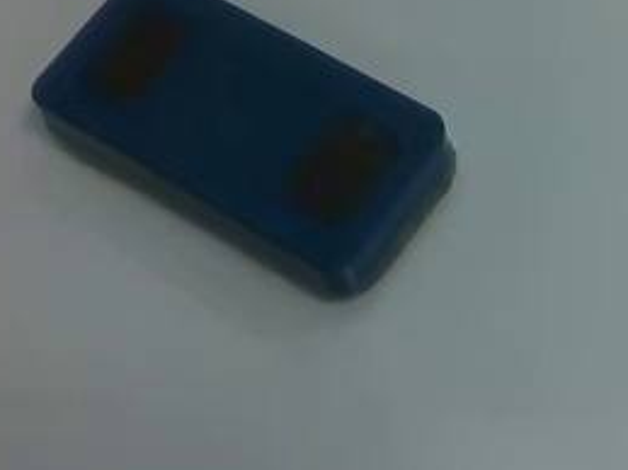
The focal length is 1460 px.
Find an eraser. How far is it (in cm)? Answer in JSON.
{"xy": [243, 124], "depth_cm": 39.5}
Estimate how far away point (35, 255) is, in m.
0.411
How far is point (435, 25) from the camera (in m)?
0.433
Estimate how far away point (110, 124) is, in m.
0.400
